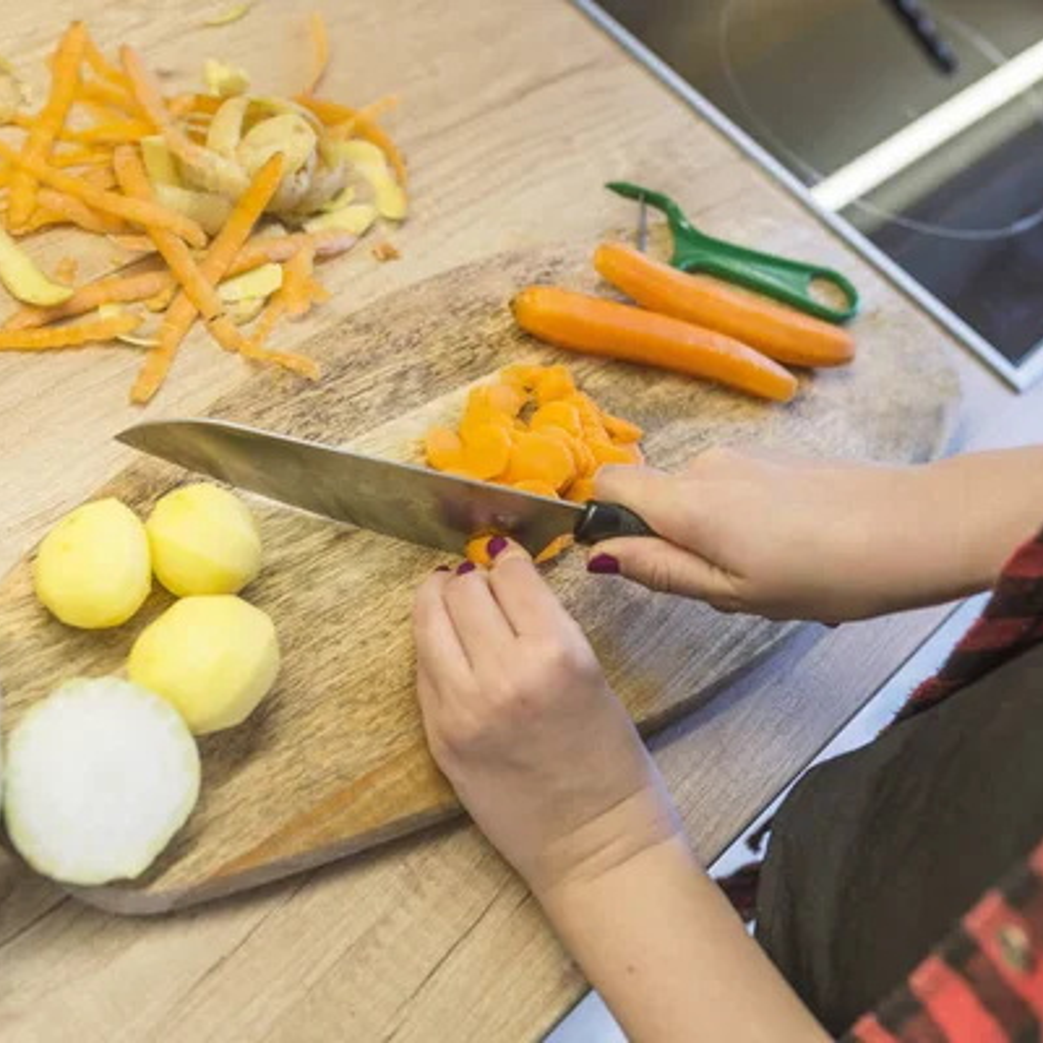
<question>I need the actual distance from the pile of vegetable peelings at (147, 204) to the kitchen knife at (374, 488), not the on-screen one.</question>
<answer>Around 7.8 inches.</answer>
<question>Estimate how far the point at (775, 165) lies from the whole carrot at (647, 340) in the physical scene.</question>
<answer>Around 7.5 inches.</answer>
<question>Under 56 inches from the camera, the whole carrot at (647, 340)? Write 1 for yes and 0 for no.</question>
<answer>1</answer>
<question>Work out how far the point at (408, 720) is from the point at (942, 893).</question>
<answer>Around 7.9 inches.</answer>
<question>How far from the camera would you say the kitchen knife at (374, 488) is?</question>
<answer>Around 25.7 inches.</answer>
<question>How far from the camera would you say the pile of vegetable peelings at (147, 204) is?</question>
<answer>Around 29.8 inches.</answer>
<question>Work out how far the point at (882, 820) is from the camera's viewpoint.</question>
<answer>Around 22.7 inches.</answer>
